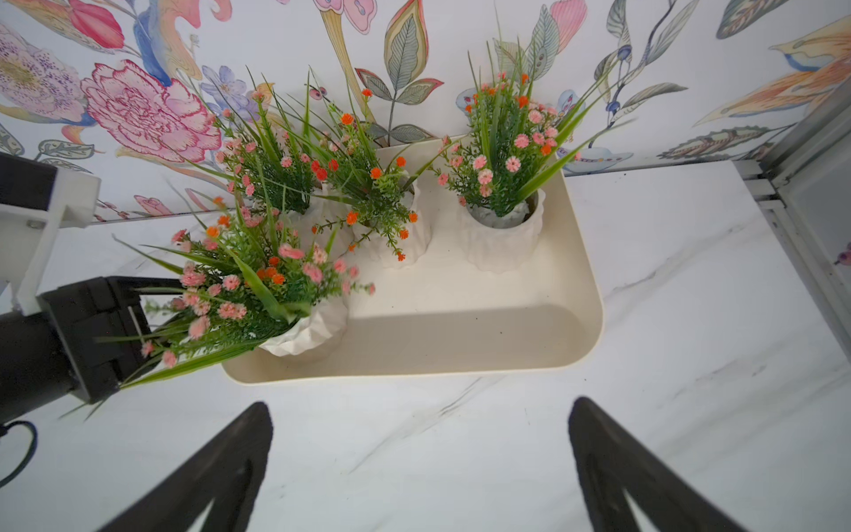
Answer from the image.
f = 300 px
The along-axis distance from the fingertips to the end pot @ 500,239 works out to 21 centimetres.
